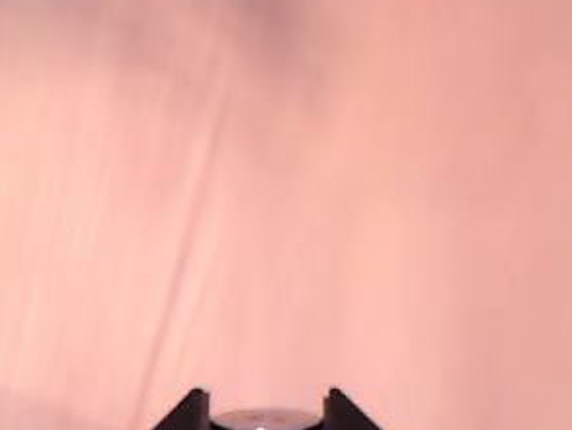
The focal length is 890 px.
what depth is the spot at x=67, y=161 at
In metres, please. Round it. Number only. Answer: 0.24
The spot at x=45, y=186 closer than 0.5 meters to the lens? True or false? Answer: true
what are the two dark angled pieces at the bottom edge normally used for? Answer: Most likely gripper jaws, for grasping objects
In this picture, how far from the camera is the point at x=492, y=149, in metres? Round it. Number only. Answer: 0.25
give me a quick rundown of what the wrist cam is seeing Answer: Nearly the whole frame is a blurry pinkish-peach surface with faint streaks and a thin darker line running up the left side. At the bottom edge there are two dark angled pieces with a greyish rounded shape between them. No other separate objects can be made out.
